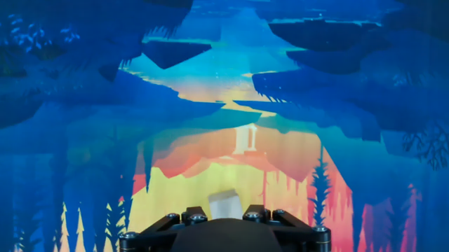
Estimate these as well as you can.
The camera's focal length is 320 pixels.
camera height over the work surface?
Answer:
The lens's height over the work surface is 12.4 in.
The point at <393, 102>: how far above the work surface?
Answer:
Relative to the work surface, the height of the point at <393, 102> is 0.0 in.
